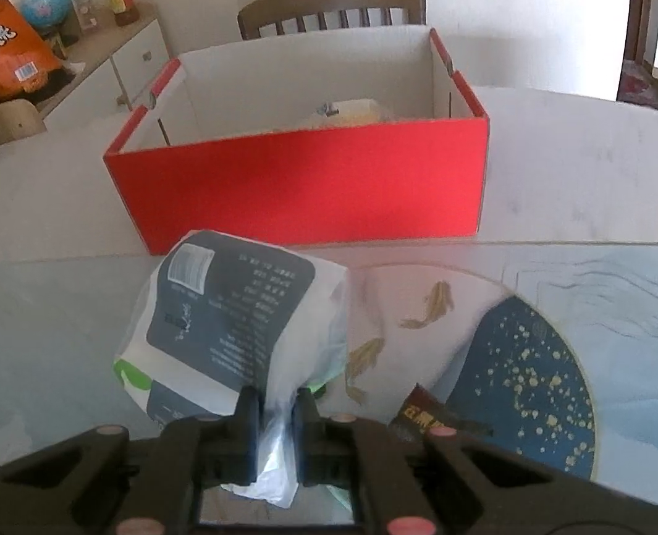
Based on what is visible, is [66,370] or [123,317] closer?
[66,370]

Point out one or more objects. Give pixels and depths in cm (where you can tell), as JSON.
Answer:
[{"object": "chair", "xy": [332, 7], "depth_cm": 100.1}, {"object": "dark snack packet", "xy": [437, 415]}, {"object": "red open box", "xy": [307, 183], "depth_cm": 32.7}]

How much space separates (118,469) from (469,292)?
0.29m

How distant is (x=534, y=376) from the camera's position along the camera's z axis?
273 millimetres

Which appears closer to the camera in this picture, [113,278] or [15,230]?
[113,278]

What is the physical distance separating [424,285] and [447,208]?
2.43 inches

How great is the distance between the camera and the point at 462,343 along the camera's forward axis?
11.68 inches

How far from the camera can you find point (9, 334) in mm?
341

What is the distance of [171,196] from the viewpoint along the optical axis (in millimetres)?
337

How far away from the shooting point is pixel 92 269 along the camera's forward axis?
38.8 centimetres

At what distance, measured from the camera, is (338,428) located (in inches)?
3.75

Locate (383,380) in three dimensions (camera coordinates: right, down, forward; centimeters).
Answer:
(3.6, 7.1, 28.4)

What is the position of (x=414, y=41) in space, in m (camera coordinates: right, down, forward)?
(0.094, -0.237, 0.436)

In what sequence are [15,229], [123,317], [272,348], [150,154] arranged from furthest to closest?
[15,229]
[123,317]
[150,154]
[272,348]

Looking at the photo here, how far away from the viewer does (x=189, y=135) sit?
1.575 feet

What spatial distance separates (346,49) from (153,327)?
381 millimetres

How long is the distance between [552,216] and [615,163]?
14.2 cm

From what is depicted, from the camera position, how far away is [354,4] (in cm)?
99.6
